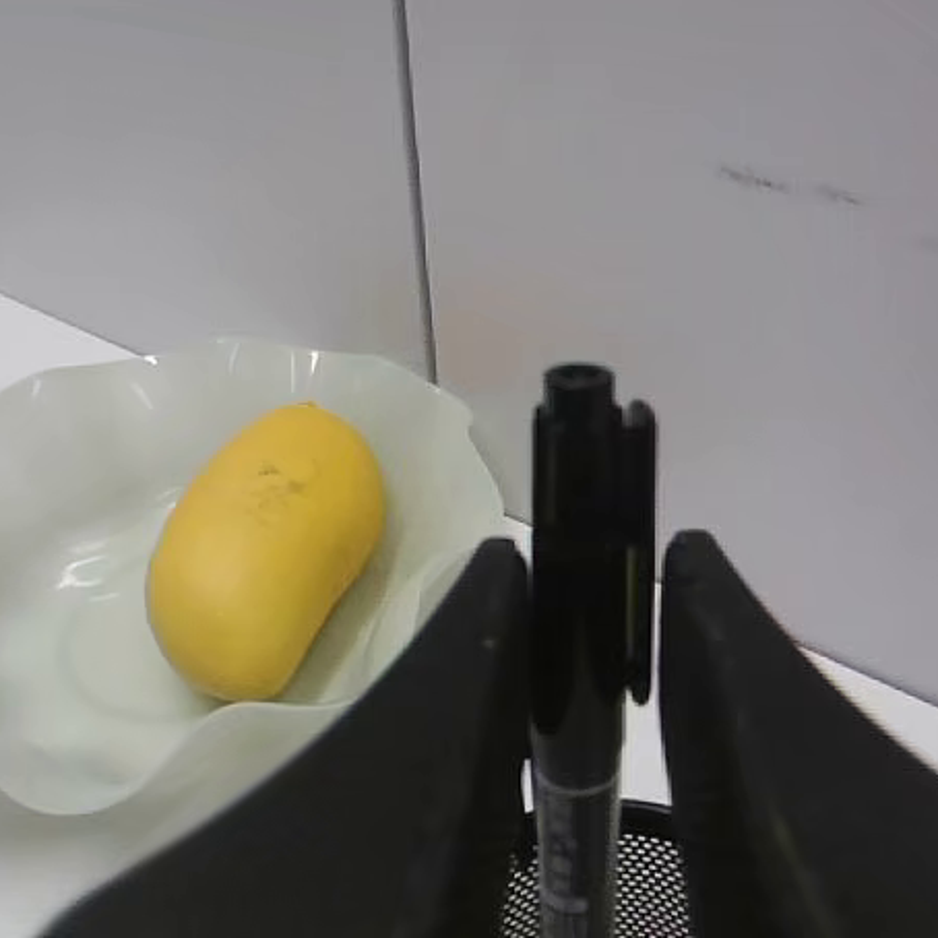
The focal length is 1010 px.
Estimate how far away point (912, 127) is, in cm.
24.3
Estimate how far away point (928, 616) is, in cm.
31.5
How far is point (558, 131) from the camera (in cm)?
30.8
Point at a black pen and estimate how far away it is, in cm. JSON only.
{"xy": [593, 453], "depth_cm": 10.5}
